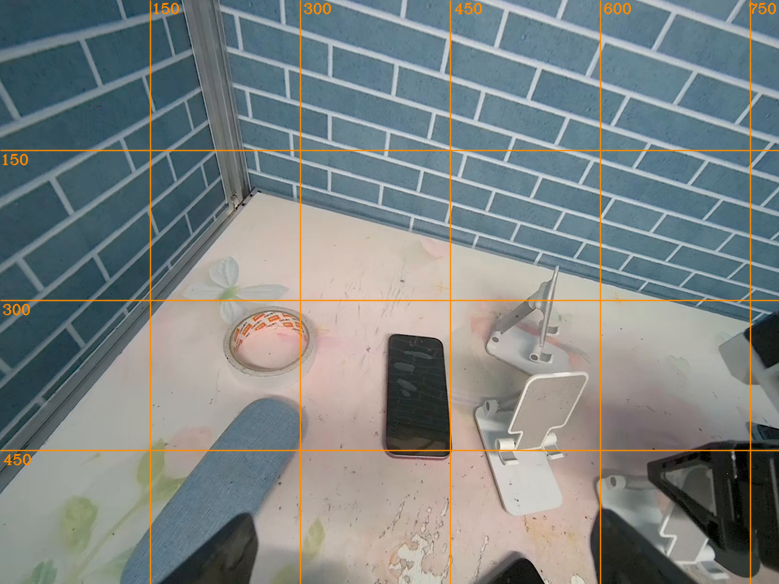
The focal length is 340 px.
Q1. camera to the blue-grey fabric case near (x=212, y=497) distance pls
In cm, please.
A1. From the viewpoint of this photo, the blue-grey fabric case near (x=212, y=497) is 26.6 cm away.

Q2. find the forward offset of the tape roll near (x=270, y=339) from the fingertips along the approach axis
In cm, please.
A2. For the fingertips to be even with the tape roll near (x=270, y=339), the arm must advance 29.6 cm.

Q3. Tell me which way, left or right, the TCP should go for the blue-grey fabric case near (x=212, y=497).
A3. To center on the blue-grey fabric case near (x=212, y=497), the arm must translate left.

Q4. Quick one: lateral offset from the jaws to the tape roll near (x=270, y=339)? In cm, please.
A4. Seen from the wrist camera, the tape roll near (x=270, y=339) is offset from the fingertips by 17.4 cm to the left.

